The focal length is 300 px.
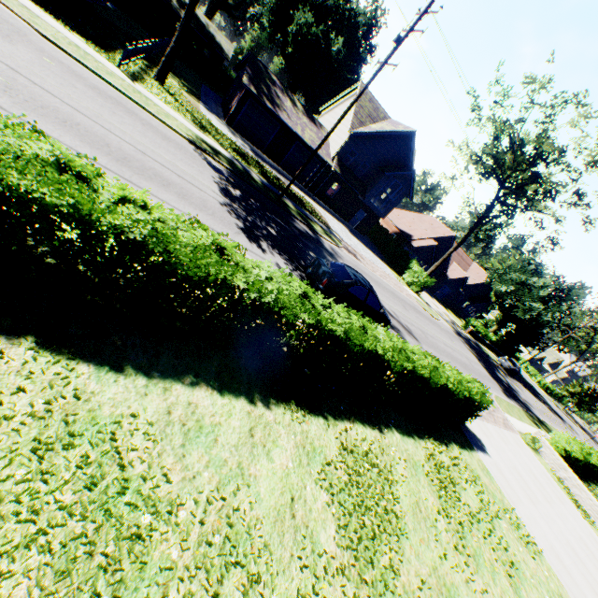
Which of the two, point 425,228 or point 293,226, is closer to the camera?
point 293,226

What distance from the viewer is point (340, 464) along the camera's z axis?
6.28 metres

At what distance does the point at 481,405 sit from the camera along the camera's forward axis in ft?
38.4

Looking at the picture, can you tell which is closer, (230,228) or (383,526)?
(383,526)

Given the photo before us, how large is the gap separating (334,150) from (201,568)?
1312 inches

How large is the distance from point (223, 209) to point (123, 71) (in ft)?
38.0

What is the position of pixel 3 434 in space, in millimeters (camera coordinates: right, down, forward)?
(-3120, 1424, 3154)

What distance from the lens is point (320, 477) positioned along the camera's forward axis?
219 inches

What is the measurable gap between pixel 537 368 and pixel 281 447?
96733 millimetres

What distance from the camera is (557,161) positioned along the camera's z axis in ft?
75.6

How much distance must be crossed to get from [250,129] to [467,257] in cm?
4241

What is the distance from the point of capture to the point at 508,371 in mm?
39656

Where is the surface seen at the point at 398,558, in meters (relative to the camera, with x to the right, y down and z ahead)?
(1.85, 4.82, 5.55)

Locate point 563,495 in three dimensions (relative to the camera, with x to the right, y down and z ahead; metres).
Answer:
(14.47, 10.74, 16.33)

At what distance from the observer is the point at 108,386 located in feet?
13.9

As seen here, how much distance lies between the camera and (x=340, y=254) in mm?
20766

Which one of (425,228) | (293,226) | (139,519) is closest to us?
(139,519)

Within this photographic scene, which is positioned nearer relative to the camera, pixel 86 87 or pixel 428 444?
pixel 428 444

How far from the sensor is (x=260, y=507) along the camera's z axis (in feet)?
14.7

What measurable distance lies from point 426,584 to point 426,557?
541mm

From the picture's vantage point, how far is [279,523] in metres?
4.51

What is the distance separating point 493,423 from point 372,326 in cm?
1407

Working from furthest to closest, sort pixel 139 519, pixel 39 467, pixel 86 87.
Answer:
1. pixel 86 87
2. pixel 139 519
3. pixel 39 467
